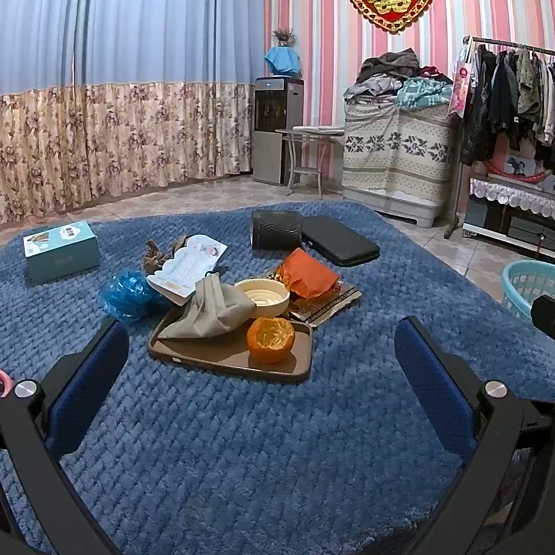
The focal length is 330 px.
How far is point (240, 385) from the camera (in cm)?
24.9
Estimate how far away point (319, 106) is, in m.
2.901
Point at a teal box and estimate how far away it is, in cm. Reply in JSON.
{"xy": [56, 253], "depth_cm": 37.8}
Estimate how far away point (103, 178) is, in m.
2.380
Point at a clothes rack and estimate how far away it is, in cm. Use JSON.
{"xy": [468, 41], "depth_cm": 157.1}
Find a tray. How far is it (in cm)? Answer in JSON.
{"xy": [226, 352], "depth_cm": 28.4}
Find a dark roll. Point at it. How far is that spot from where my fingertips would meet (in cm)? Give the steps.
Where the fingertips would meet: at (259, 315), depth ≈ 13.1 cm
Dark roll: at (273, 229), depth ≈ 46.8 cm
Ahead = object depth - fingertip depth = 46.8 - 13.1 = 33.7 cm
Right of the fingertips ≈ 1.9 cm
Down from the fingertips ≈ -3.6 cm
Straight-line distance = √(ahead² + right² + down²) = √(33.7² + 1.9² + (-3.6)²) = 33.9 cm
